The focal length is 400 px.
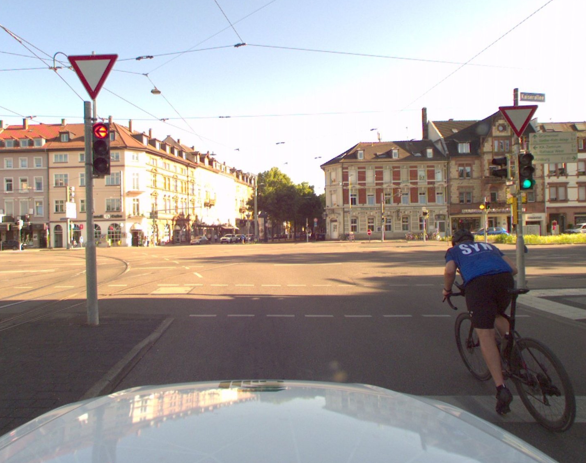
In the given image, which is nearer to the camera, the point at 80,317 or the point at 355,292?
the point at 80,317

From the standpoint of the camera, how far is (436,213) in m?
60.1

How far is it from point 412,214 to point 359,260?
4333 cm

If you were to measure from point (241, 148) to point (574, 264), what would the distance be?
1449 cm

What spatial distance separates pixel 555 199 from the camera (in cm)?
6177

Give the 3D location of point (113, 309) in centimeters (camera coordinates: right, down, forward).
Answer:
(-340, 145, 716)

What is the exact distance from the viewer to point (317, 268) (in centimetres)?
1544

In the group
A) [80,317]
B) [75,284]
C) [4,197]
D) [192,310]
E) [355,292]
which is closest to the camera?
[80,317]

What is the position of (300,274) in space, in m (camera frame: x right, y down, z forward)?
(0.18, 1.40, 13.37)

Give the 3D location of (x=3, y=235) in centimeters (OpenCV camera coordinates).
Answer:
(-4237, 59, 5358)

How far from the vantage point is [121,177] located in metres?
54.8

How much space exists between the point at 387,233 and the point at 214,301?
53.3 m

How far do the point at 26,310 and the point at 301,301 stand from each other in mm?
5389

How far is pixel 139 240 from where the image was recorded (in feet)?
178

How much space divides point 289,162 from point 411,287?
48.2ft

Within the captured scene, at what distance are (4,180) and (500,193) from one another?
71.7m

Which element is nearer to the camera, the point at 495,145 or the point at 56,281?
the point at 56,281

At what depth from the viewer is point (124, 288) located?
9.77m

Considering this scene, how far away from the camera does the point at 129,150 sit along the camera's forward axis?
5556cm

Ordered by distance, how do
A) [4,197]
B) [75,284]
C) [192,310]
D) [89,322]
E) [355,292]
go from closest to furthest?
[89,322], [192,310], [355,292], [75,284], [4,197]

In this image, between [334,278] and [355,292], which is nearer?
[355,292]

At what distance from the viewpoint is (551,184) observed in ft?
203

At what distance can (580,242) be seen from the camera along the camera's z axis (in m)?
30.3
